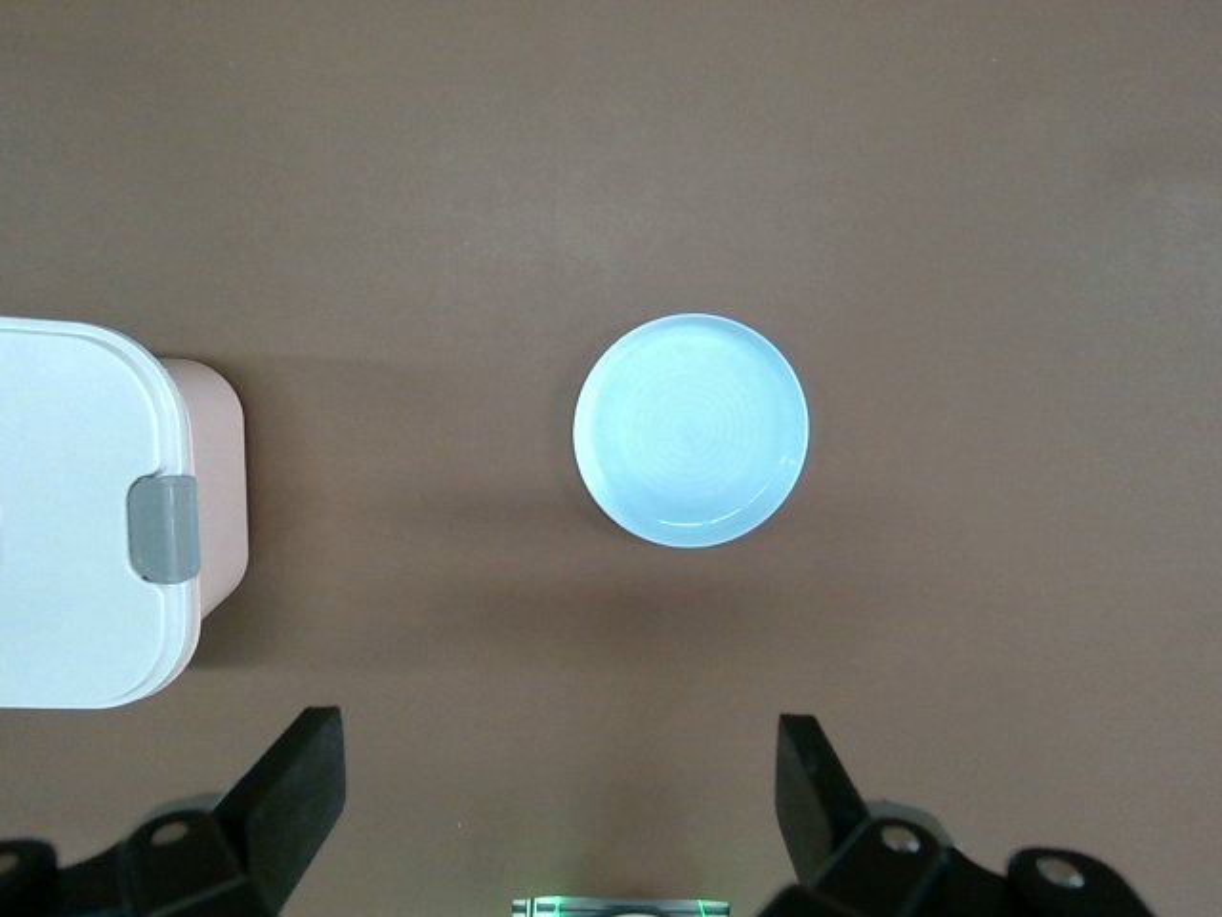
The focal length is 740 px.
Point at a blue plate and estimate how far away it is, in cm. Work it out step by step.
Location: (690, 428)
Endpoints: (573, 430), (810, 430)
Apparent size = 810 - 573 = 237 px
Physical size ≈ 18.7 cm
Depth = focal length · physical size / apparent size = 740 · 18.7 / 237 = 58.4 cm
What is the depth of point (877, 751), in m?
0.650
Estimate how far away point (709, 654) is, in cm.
63.0
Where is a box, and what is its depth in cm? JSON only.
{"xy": [79, 516], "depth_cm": 43.4}
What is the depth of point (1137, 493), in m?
0.618
